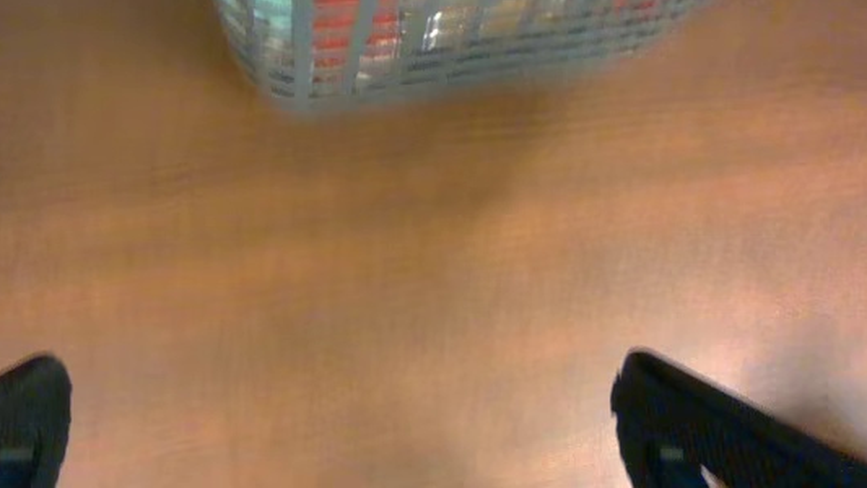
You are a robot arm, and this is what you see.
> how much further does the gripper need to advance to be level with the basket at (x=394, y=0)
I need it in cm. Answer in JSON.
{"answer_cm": 23.1}
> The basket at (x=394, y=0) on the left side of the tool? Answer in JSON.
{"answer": false}
